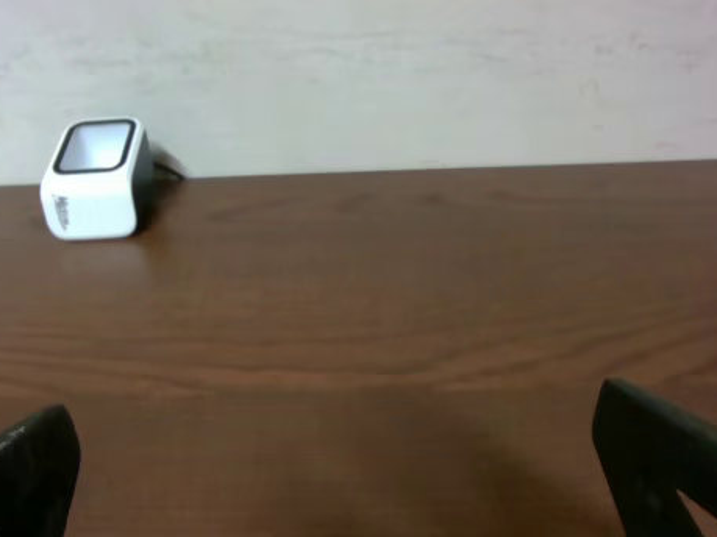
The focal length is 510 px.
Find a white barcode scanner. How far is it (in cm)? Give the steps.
Location: (96, 192)
Opposite edges: (42, 179), (152, 179)
Size in pixels = 152 - 42 = 110 px
True size ≈ 10.3 cm
Depth = focal length × true size / size in pixels = 510 × 10.3 / 110 = 47.8 cm
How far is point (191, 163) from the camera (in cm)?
60.9
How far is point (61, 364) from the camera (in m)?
0.349
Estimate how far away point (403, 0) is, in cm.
51.0
